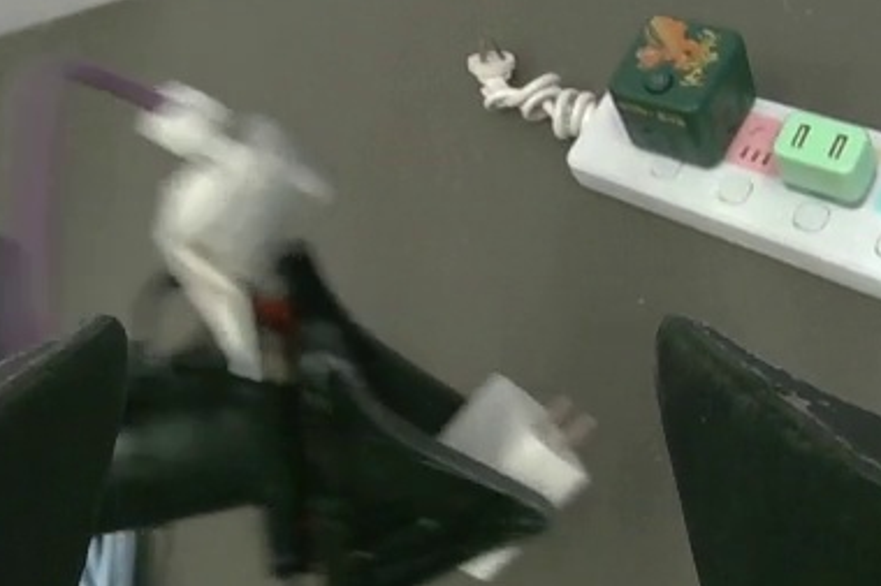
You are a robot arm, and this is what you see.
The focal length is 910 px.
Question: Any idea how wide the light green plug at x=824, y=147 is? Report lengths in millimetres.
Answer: Roughly 50 millimetres.

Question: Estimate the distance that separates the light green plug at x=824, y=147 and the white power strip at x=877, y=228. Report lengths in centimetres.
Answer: roughly 5 centimetres

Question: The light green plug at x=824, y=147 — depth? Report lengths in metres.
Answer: Somewhere near 0.43 metres.

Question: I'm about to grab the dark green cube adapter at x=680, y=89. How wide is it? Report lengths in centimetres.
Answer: roughly 8 centimetres

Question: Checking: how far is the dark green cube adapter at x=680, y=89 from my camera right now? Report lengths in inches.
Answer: About 18 inches from the camera.

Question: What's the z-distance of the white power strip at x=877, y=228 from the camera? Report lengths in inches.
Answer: 18 inches.

